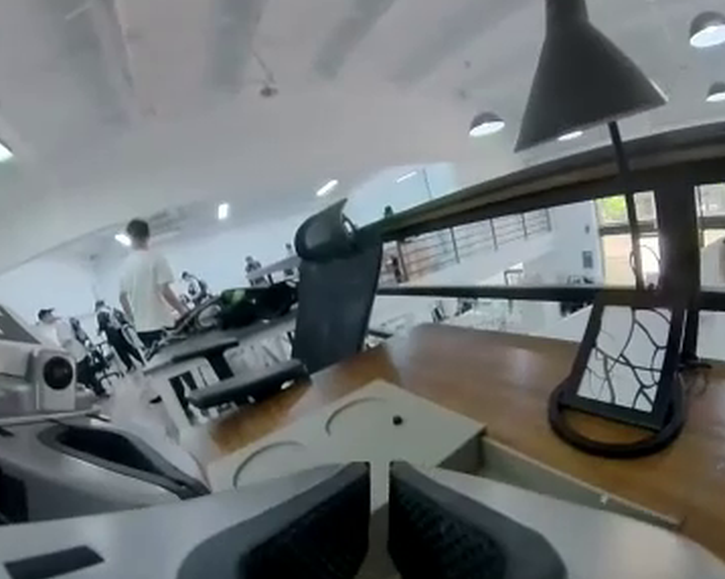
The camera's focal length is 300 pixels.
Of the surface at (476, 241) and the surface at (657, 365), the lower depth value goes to the surface at (657, 365).
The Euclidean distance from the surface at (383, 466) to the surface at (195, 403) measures 41.5 cm.
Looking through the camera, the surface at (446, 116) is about 461.9 cm away.
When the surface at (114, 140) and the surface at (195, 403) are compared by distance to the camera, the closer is the surface at (195, 403).
